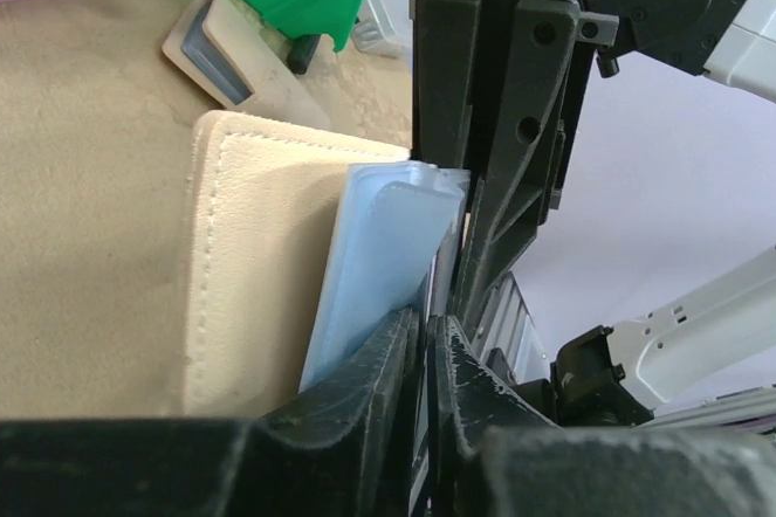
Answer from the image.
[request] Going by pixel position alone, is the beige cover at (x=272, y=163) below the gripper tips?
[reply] no
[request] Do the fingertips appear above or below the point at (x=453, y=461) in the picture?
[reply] above
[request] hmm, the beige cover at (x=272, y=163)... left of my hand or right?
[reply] left
